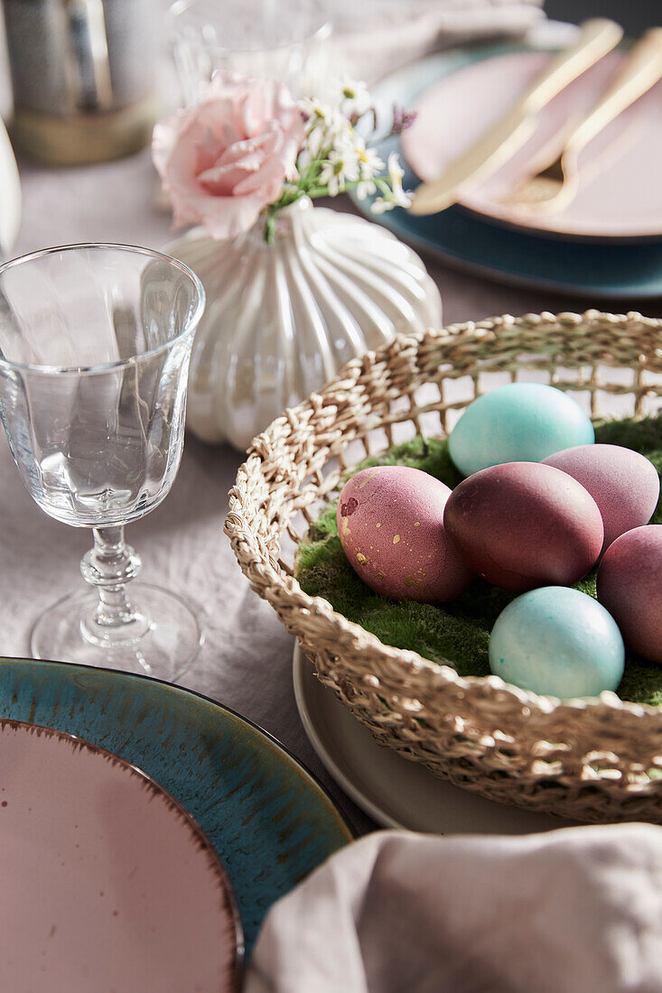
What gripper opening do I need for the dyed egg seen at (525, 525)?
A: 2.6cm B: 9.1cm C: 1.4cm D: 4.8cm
D
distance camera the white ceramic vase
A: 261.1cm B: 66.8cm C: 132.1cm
B
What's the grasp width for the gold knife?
1.9cm
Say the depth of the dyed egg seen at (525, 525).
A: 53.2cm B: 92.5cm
A
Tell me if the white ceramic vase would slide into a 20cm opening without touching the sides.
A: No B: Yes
B
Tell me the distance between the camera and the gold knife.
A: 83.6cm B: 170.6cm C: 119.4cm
A
